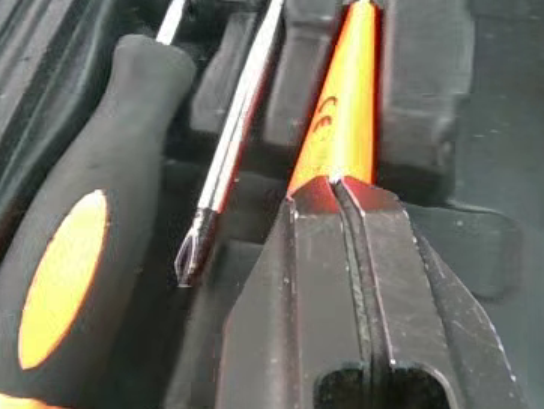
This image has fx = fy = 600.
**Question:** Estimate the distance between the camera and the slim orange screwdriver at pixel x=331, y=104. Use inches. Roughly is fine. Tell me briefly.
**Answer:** Looks like 5 inches.

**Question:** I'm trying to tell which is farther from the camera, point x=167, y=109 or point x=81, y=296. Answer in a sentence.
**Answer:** Point x=167, y=109, it's more distant.

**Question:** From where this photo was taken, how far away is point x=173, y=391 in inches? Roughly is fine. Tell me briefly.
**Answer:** Maybe 4 inches.

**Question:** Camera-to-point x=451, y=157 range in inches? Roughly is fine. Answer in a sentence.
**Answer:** It's roughly 5 inches from the lens.

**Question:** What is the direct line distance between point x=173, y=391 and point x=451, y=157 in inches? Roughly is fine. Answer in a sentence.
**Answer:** It's about 3 inches.

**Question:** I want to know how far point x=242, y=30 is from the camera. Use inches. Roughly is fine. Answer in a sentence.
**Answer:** I'd estimate 5 inches.

